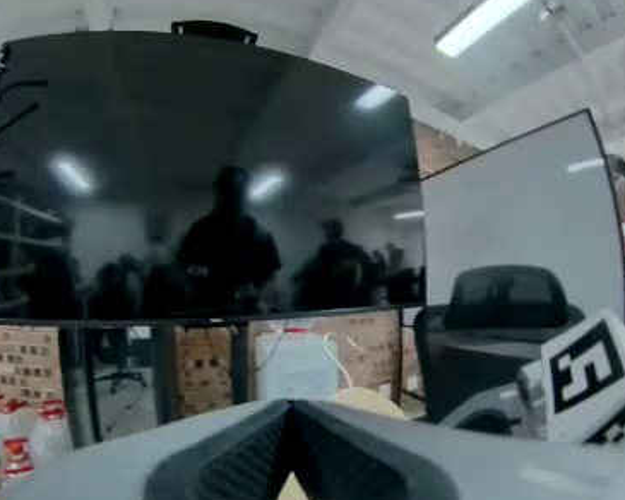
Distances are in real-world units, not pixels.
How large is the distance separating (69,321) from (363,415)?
1.699 ft

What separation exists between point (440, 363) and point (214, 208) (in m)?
0.685

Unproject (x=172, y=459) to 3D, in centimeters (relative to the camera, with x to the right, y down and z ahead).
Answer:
(-3.8, 5.9, 5.1)

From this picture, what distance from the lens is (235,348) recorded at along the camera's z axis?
58.2 cm

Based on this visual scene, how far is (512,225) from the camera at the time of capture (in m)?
0.966

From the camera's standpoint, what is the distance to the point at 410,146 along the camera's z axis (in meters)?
0.752

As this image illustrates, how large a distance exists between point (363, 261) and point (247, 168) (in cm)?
33.8

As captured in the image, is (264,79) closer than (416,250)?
Yes

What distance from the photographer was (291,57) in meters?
0.602

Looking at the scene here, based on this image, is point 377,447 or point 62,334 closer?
point 377,447

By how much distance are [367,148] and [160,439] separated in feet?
2.354

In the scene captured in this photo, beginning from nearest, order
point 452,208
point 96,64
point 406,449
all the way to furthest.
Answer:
point 406,449, point 96,64, point 452,208

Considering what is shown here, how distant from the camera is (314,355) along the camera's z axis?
0.917m

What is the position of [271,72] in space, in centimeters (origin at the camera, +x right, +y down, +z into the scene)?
(-8.9, -43.7, 56.7)

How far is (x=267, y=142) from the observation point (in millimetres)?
538

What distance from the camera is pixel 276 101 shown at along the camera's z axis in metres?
0.561

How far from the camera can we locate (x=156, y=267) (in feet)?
1.347

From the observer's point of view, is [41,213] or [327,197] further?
[327,197]

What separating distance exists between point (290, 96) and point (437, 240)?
1.072 meters

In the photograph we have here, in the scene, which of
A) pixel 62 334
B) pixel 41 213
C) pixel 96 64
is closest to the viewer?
pixel 41 213

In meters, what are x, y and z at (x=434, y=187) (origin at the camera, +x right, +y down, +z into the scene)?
(0.661, -0.342, 1.357)

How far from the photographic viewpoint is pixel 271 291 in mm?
504

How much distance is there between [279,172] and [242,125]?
0.426 feet
